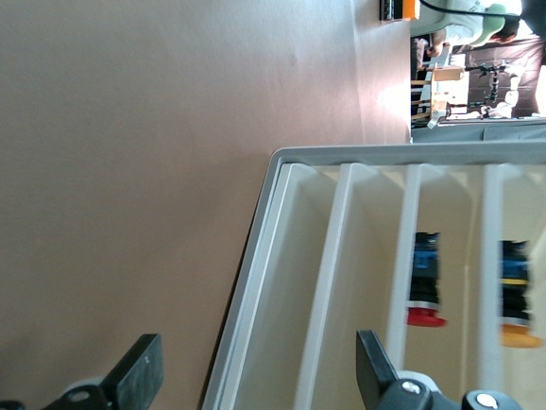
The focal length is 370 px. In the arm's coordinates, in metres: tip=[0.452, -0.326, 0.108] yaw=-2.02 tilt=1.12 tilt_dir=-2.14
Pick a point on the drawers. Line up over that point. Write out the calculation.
Drawers: pixel (318, 286)
Going straight down, the gripper lands at: (92, 298)
Gap right in the image ≈ 0.161 m
Gap up in the image ≈ -0.042 m (as if seen from straight overhead; perspective puts the point's pixel above the landing spot)
Image right, in the arm's axes = (cos(yaw), sin(yaw)) = (cos(-2.02), sin(-2.02)) = (-0.434, -0.901)
Image up, in the arm's axes = (-sin(yaw), cos(yaw)) = (0.901, -0.434)
Move = gap right × image right + gap up × image up = 0.161 × (-0.434, -0.901) + (-0.042) × (0.901, -0.434) = (-0.108, -0.127) m
Goal = tip + move = (0.452, -0.326) + (-0.108, -0.127) = (0.344, -0.453) m
Distance to move = √((-0.108)² + (-0.127)²) = 0.167 m
Lined up already (within 0.02 m)? 0.167 ≥ 0.02, so no
